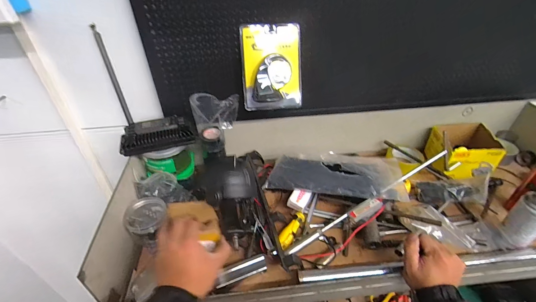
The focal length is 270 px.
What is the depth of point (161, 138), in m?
0.62
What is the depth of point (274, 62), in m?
0.59
